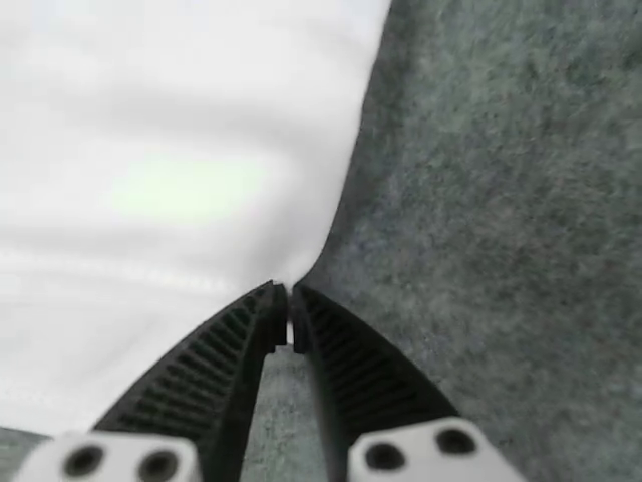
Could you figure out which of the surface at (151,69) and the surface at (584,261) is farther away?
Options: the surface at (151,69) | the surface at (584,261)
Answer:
the surface at (584,261)
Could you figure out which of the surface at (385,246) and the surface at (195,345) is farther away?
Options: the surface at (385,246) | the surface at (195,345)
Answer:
the surface at (385,246)
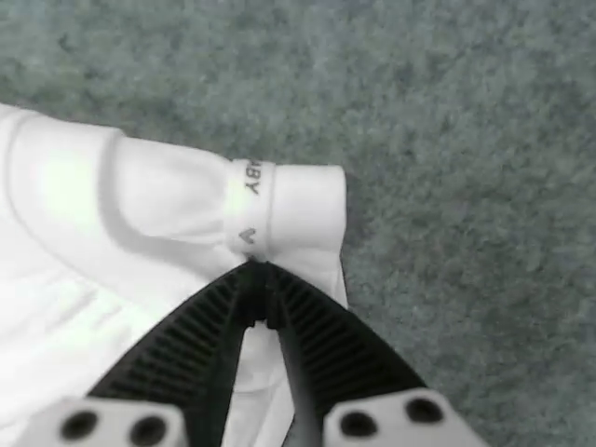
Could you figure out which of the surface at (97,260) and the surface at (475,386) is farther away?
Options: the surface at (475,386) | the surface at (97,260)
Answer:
the surface at (475,386)
